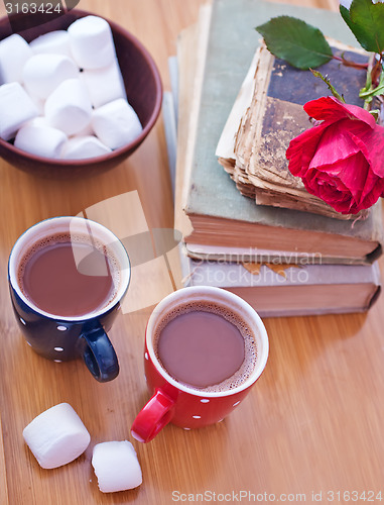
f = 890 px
Operator: How wide must the gripper open to fit around the red polka dot mug at (x=206, y=364)?
Robot: 7.5 centimetres
Operator: Does a 3.4 centimetres opening suffice to grasp the brown drink at (x=206, y=346) across its width?
Robot: no
Operator: I'm about to grab the white marshmallow at (x=56, y=436). How wide is it?
Robot: 3.5 centimetres
Operator: In this image, is the blue polka dot mug at (x=58, y=283) narrower than 3.9 centimetres?
Robot: no
Operator: Estimate the true distance between the red polka dot mug at (x=206, y=364) and the blue polka dot mug at (x=58, y=283).
Robot: 10.9 centimetres
